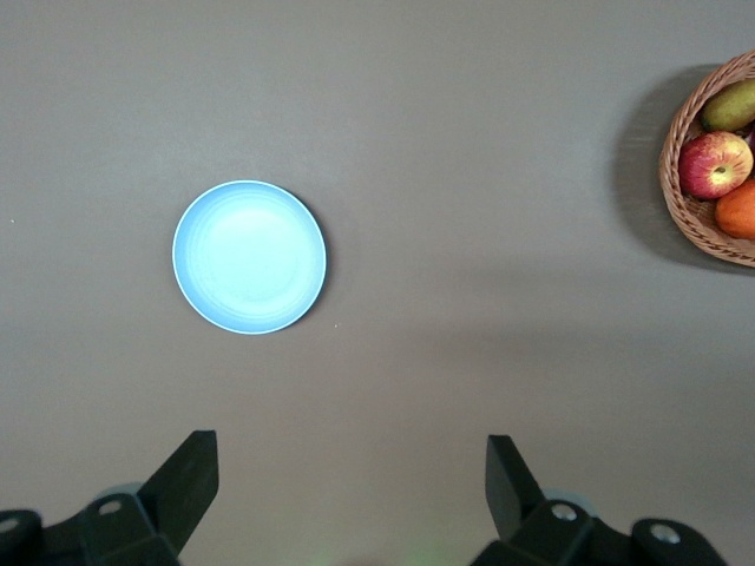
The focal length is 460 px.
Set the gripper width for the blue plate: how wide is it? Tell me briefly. Probably around 19.9 cm.
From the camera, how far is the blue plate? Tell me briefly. About 60.6 cm from the camera.
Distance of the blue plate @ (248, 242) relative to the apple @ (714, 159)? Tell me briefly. Around 56.4 cm, point to point.
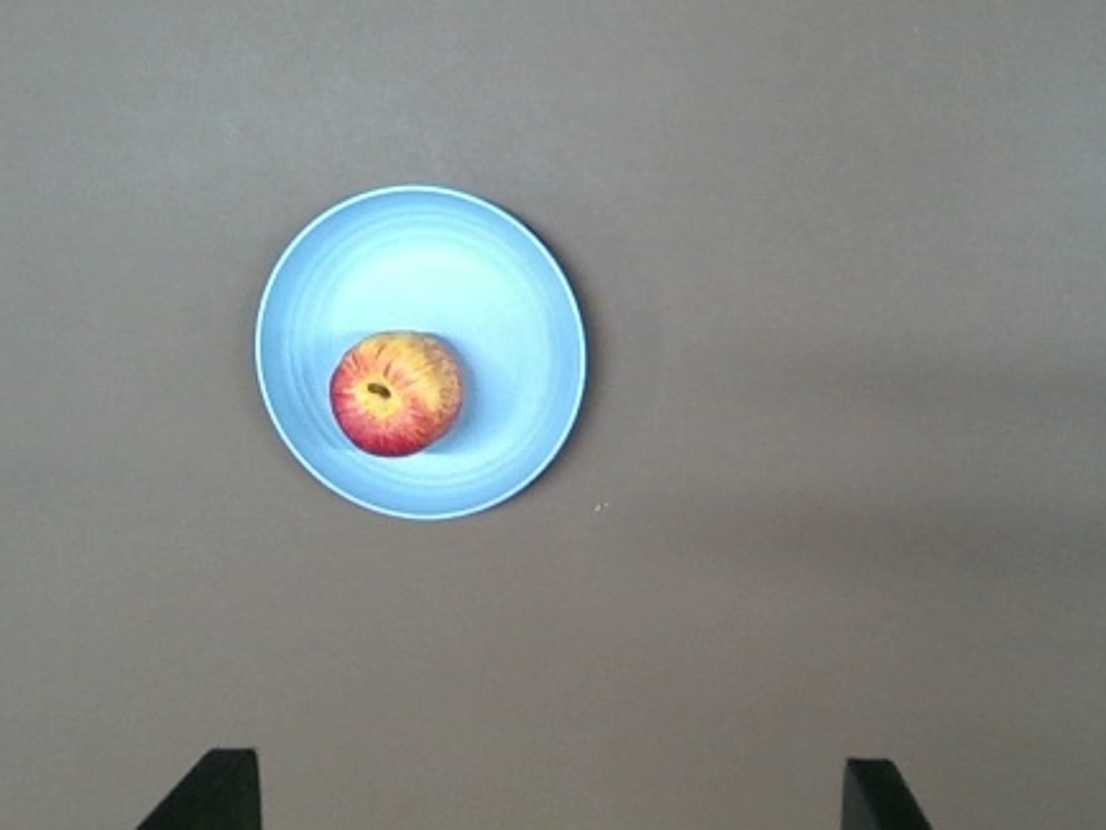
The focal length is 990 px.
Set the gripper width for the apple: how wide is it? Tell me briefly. Probably around 7.3 cm.
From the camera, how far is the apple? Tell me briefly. About 55.5 cm from the camera.
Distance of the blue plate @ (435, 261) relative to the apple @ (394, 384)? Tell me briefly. Around 9.0 cm, point to point.
